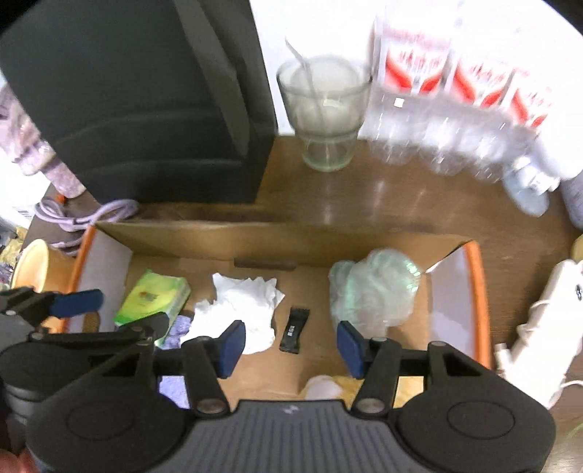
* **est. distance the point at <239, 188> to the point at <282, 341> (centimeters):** 15.2
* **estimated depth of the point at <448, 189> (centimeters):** 26.2
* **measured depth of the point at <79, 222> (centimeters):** 29.1
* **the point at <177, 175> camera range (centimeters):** 25.3
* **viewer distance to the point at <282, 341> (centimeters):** 21.6
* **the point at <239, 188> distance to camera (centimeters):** 25.9
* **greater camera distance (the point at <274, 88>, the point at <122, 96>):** point at <274, 88>
